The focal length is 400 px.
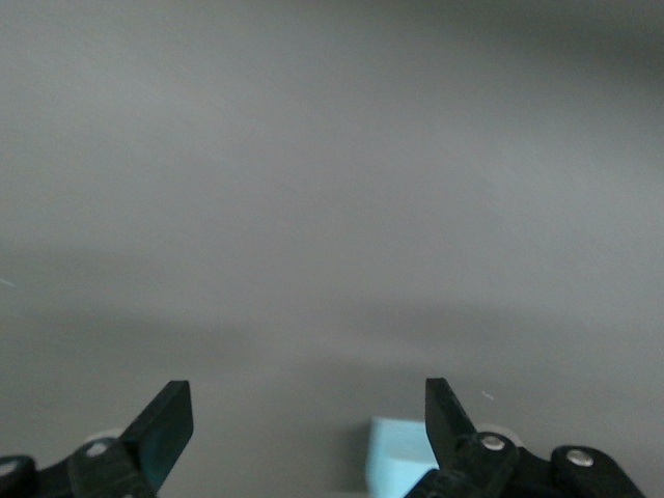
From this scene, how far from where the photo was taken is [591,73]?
0.328 meters

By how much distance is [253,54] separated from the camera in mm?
315

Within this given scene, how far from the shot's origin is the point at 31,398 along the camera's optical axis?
34.1cm

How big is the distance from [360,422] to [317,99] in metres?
0.279

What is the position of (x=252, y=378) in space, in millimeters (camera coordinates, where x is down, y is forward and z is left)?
(108, 348, 72)

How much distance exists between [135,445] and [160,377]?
10.01 inches

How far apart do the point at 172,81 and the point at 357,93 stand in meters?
0.146

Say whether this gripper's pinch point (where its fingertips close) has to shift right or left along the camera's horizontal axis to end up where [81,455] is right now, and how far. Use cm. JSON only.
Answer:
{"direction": "left", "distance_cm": 5.5}

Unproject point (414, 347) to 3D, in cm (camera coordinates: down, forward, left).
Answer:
(8.2, 35.1, -6.9)

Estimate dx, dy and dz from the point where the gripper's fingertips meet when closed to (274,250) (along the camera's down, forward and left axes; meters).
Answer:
(-0.065, 0.171, 0.040)

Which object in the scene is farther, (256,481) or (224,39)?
(256,481)

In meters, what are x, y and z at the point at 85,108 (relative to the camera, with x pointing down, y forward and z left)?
(-0.115, 0.315, 0.197)

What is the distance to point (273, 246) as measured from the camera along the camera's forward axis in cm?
33.4

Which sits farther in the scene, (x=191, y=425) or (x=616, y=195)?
(x=616, y=195)

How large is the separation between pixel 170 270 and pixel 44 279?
10.4 centimetres

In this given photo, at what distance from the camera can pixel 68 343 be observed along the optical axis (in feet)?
1.106

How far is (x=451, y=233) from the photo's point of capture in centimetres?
34.0

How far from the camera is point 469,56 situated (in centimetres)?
32.2

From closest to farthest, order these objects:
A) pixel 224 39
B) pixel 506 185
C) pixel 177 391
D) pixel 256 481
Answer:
pixel 177 391 → pixel 224 39 → pixel 506 185 → pixel 256 481

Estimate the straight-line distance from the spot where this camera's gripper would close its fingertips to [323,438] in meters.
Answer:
0.219

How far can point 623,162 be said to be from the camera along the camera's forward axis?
1.112 feet

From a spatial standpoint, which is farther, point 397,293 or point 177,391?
point 397,293

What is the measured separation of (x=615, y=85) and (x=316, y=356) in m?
0.338

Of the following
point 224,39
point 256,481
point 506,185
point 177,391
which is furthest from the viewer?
point 256,481

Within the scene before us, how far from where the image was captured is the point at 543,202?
1.115ft

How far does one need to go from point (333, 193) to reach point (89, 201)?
198 mm

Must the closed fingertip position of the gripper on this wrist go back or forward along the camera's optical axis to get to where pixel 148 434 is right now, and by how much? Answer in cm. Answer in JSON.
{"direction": "back", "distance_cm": 4.7}
